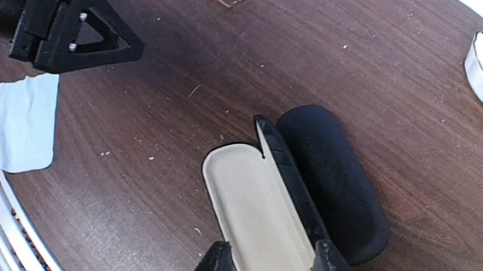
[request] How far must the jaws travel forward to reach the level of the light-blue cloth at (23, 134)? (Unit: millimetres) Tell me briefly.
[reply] Roughly 162 millimetres ahead of the tips.
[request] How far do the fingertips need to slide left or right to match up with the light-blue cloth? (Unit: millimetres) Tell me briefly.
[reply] Maybe 302 millimetres left.
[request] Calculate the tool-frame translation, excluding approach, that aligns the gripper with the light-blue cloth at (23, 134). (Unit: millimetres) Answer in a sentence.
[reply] Shift 302 millimetres left and 59 millimetres down.
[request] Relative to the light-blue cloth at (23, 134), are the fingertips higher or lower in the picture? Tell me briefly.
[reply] In the picture, the fingertips appear lower than the light-blue cloth at (23, 134).
